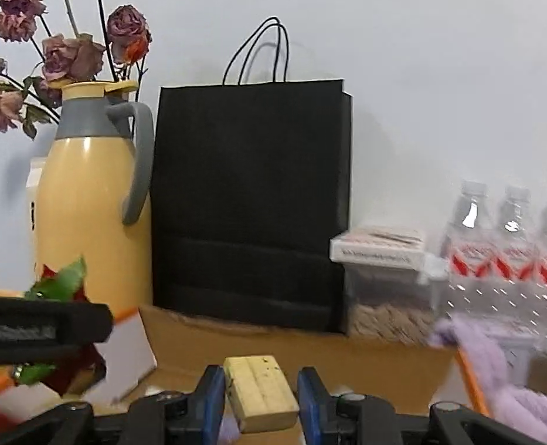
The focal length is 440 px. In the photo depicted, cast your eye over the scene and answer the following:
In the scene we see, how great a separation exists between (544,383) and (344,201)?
0.338 meters

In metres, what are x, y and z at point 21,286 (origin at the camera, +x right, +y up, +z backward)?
(-0.530, -0.122, -0.802)

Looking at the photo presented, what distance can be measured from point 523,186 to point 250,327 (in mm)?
412

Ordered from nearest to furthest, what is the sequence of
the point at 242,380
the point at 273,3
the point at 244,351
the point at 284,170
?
the point at 242,380
the point at 244,351
the point at 284,170
the point at 273,3

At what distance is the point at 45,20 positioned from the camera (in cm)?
70.7

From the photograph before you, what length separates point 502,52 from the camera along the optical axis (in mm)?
515

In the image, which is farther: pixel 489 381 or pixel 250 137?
pixel 250 137

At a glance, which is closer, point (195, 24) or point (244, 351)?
point (244, 351)

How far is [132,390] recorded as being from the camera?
387 millimetres

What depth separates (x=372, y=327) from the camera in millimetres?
476

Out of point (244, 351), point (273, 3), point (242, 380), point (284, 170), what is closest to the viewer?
point (242, 380)

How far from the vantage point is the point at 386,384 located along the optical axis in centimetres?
37.6

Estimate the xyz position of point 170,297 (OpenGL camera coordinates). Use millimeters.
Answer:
(-137, -98, -565)

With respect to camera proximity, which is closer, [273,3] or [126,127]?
[126,127]

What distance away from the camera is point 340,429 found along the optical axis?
3.60 inches

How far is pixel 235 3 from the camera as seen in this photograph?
0.614m

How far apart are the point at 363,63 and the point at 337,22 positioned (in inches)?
2.89

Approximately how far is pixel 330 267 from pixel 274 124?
0.179m

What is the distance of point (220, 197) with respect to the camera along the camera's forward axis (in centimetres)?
54.0

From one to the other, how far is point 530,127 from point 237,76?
0.425 meters

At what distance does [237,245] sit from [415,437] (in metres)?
0.453

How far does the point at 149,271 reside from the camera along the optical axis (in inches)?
19.09

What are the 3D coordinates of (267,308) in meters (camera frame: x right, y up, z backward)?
(-0.007, -0.104, -0.521)
